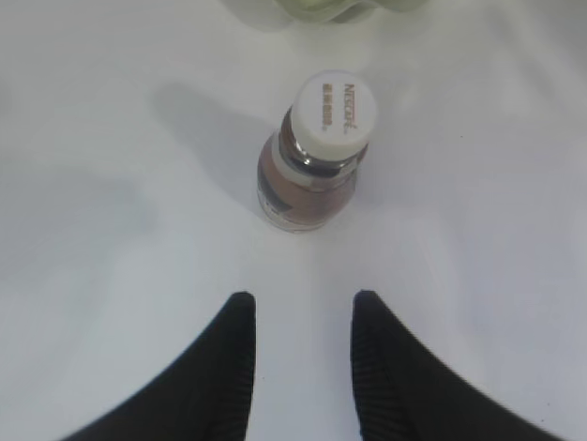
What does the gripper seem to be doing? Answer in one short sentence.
It seems to be reaching toward a small bottle, perhaps to pick it up.
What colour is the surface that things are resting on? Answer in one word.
White
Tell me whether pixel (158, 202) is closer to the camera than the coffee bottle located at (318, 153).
no
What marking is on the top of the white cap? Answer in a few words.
NESCAFÉ and Chinese characters
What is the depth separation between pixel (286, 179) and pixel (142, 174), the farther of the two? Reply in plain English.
Pixel (142, 174) is farther from the camera than pixel (286, 179) by 4.1 in.
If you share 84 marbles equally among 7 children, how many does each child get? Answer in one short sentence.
Each child gets 12 marbles.
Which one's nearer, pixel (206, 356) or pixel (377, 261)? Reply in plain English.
Of the two, pixel (206, 356) and pixel (377, 261), the one nearest the camera is pixel (206, 356).
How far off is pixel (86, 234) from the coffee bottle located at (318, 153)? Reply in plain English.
As the crow flies, the coffee bottle located at (318, 153) to pixel (86, 234) is 8.2 in.
